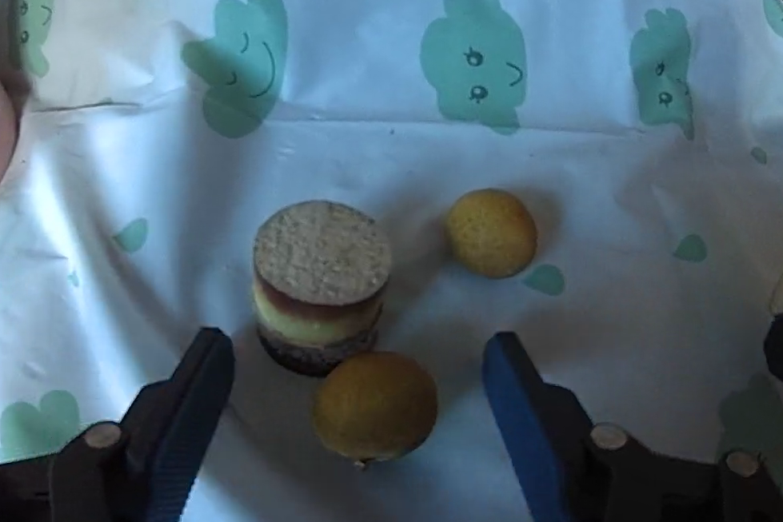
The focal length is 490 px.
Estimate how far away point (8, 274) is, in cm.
13.0
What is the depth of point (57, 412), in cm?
10.3
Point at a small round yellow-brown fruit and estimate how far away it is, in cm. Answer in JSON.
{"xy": [489, 224], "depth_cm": 13.0}
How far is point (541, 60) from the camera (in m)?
0.186
